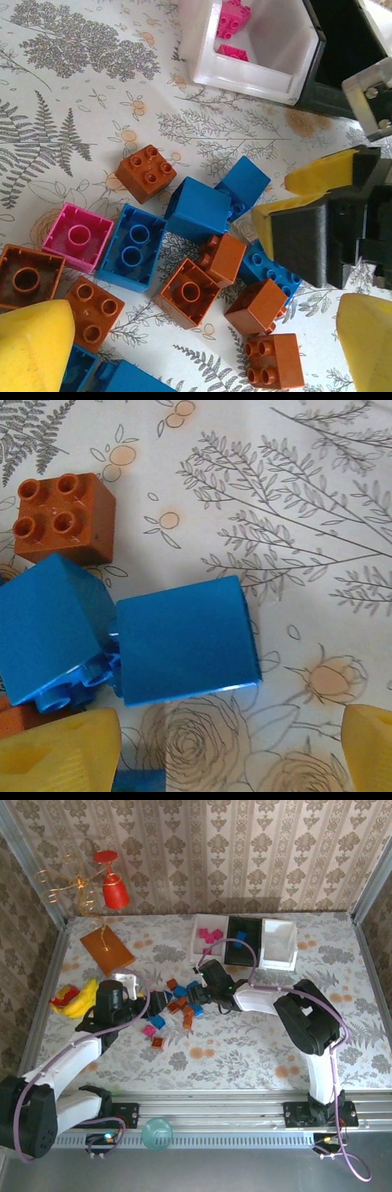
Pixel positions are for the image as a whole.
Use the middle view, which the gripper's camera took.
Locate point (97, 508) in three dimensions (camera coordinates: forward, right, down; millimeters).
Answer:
(135, -38, -34)

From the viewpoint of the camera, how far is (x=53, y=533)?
0.429ft

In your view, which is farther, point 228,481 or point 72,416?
point 72,416

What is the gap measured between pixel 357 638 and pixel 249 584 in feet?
0.14

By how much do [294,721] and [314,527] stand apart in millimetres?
73

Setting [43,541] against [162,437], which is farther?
[162,437]

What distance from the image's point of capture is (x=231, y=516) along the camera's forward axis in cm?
13.8

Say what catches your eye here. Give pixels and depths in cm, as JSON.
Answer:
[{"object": "blue brick", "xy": [186, 639], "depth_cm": 9.6}]

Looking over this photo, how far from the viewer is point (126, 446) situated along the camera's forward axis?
0.16 meters

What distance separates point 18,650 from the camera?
0.11m

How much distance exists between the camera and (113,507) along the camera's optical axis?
150 mm

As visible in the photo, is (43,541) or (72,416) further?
(72,416)

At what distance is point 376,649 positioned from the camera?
11.1 cm

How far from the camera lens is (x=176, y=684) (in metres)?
0.09

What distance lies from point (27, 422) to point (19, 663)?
0.443 feet

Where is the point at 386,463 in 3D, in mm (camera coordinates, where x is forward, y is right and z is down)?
(128, 77, -54)

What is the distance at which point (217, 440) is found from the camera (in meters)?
0.15
